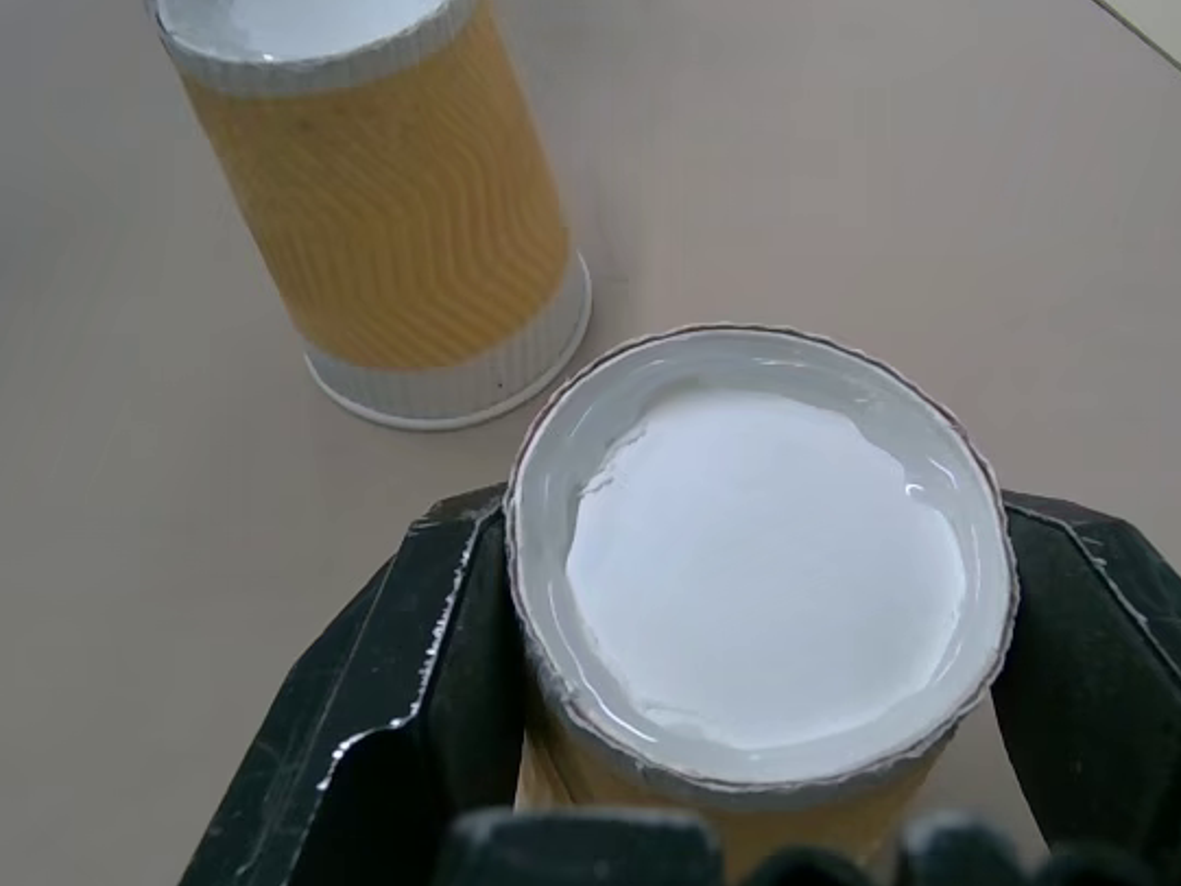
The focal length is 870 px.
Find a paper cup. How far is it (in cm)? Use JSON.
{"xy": [346, 73], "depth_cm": 12.8}
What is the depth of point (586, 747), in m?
0.076
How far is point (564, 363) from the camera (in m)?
0.195
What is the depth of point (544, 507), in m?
0.084
